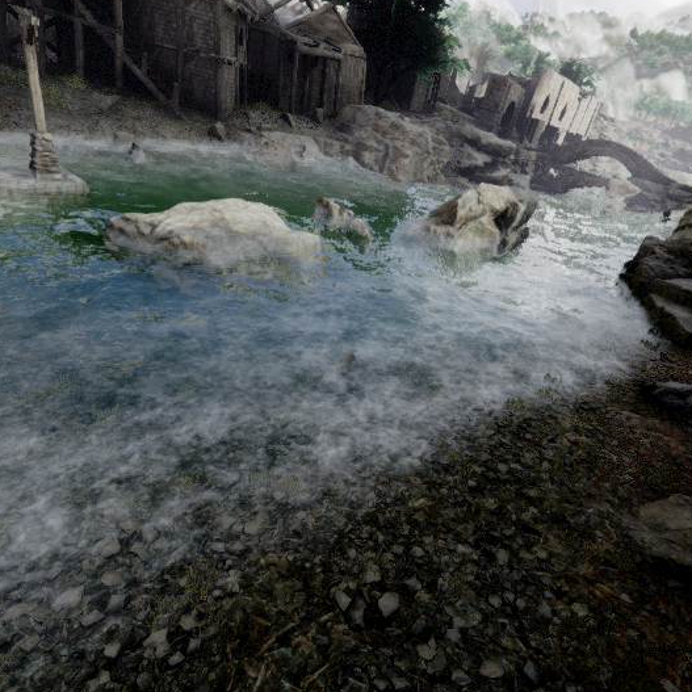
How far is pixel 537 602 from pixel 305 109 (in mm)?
40419

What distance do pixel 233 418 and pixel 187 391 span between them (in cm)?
138

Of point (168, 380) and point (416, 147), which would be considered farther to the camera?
point (416, 147)

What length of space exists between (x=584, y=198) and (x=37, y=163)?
1724 inches

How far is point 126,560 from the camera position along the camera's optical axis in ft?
17.3

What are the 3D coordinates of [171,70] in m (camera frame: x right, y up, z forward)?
(-11.06, 17.61, 27.42)

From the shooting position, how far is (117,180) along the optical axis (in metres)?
19.4

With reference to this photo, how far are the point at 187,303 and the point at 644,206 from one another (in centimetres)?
4727

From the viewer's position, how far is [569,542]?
17.3ft

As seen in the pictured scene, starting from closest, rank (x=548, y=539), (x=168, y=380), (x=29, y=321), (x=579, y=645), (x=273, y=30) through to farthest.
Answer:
(x=579, y=645) → (x=548, y=539) → (x=168, y=380) → (x=29, y=321) → (x=273, y=30)

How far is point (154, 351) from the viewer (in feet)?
32.7

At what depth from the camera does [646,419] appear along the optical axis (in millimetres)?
8251

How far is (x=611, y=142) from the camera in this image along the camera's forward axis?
4790 cm

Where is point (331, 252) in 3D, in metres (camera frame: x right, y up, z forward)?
(-0.56, 3.89, 17.58)

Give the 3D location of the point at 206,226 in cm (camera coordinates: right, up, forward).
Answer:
(-431, 374, 1342)

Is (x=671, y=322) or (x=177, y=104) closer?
(x=671, y=322)

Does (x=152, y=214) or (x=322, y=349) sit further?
(x=152, y=214)

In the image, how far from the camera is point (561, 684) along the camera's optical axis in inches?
154

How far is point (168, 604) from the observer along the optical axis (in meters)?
4.79

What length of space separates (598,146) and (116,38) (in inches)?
1987

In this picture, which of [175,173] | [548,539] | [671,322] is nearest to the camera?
[548,539]

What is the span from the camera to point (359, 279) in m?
15.9

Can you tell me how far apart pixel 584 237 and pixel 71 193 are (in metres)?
27.4
